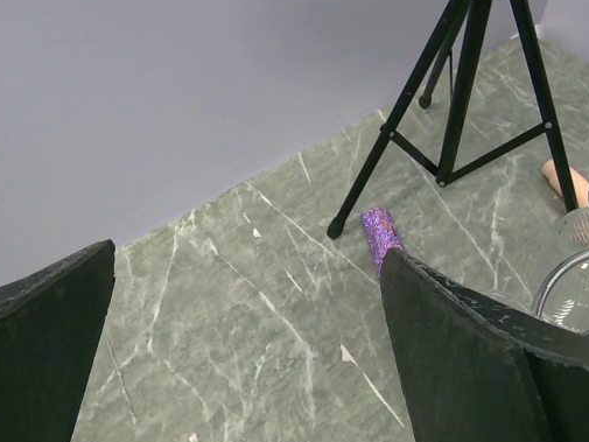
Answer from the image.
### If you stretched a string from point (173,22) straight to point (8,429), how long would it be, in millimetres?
447mm

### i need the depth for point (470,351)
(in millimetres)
87mm

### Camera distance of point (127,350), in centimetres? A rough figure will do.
52cm

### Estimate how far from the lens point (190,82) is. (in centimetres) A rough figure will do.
51cm

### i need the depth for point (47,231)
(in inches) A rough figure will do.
21in

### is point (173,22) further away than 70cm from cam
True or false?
false

